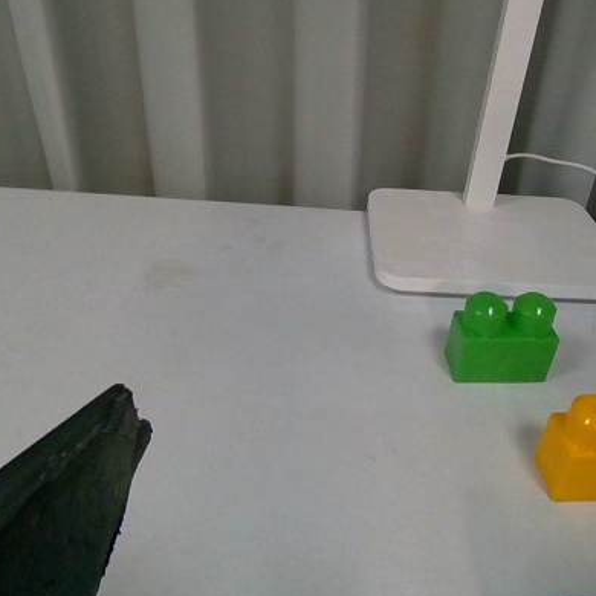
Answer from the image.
Operator question: how far should I jog the arm left/right and up/down to center on the yellow block?
right: 12.4 cm / down: 15.8 cm
How much distance separates the camera from the yellow block?
30.9 cm
